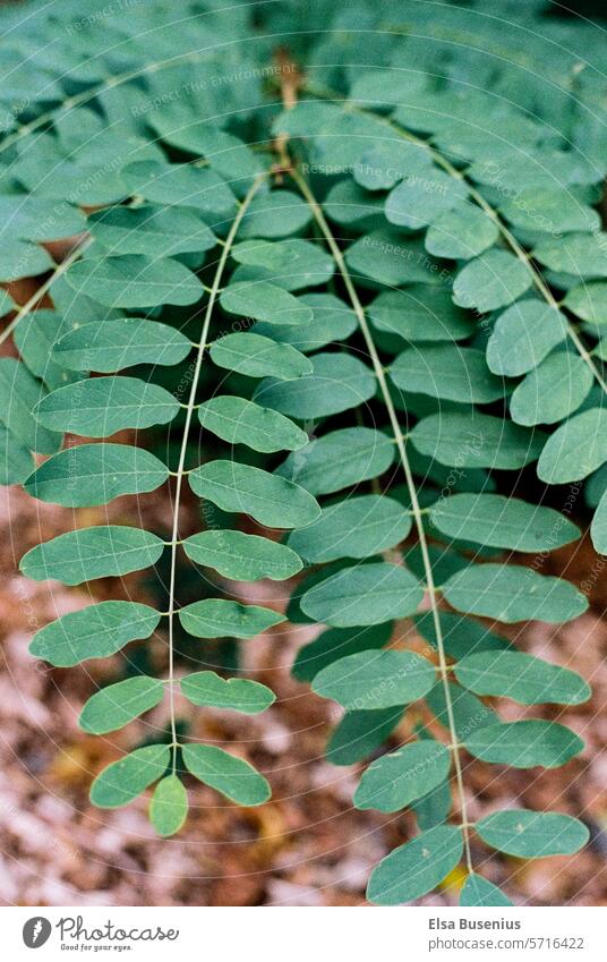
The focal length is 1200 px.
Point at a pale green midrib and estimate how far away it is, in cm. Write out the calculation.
Pixel: (410, 488)
Edge pixels: (297, 171), (467, 862)
Size in the image = sqrt((467 - 297)^2 + (862 - 171)^2) = 712 px
Real size: about 19.8 cm
Depth = focal length * real size / size in the image = 1200 * 19.8 / 712 = 33.4 cm
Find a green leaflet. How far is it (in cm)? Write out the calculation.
Pixel: (502, 522)
Edge pixels: (430, 511), (579, 534)
Size in the image = sqrt((579 - 430)^2 + (534 - 511)^2) = 151 px
Real size: about 4.0 cm
Depth = focal length * real size / size in the image = 1200 * 4.0 / 151 = 31.8 cm
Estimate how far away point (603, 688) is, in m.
0.37
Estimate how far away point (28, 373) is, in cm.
32.4
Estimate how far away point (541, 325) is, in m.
0.32
